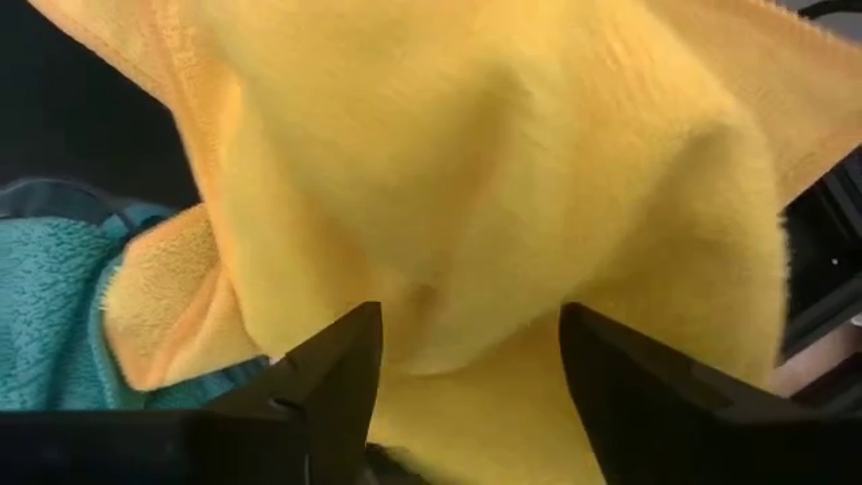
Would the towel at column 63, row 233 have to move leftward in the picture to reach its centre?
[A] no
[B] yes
[A]
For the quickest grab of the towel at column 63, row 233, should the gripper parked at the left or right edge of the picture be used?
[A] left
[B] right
[A]
